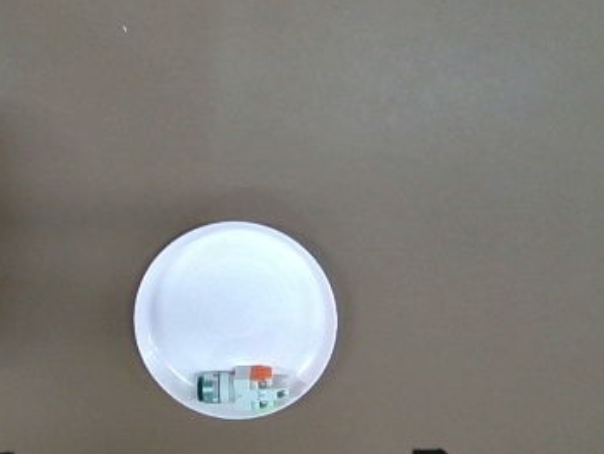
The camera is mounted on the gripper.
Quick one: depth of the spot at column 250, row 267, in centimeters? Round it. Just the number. 61
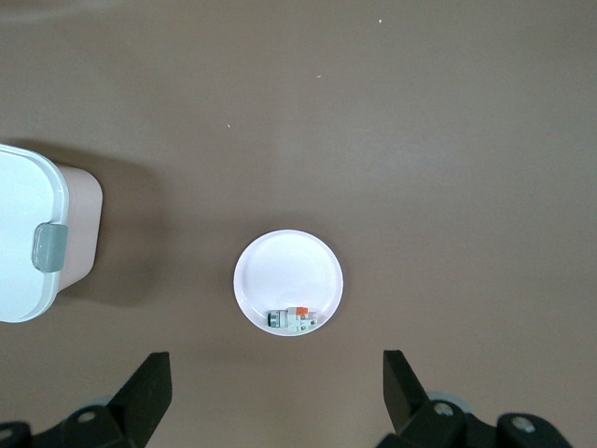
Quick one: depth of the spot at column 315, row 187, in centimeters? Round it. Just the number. 61
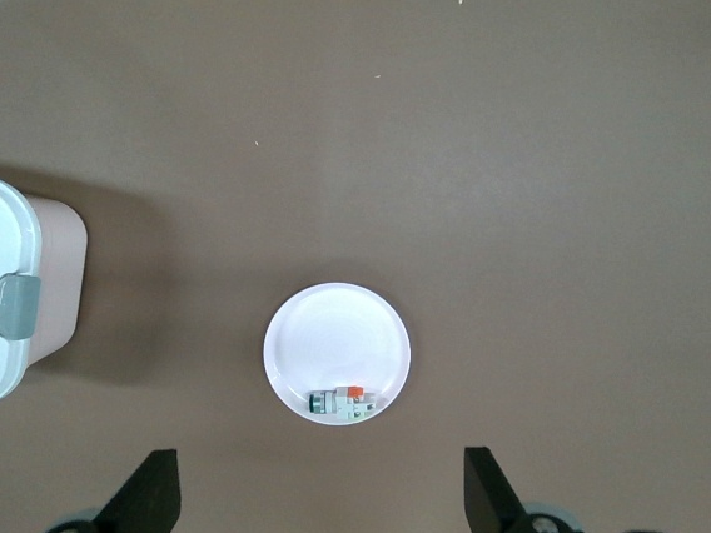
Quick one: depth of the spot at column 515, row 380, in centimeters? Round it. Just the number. 62
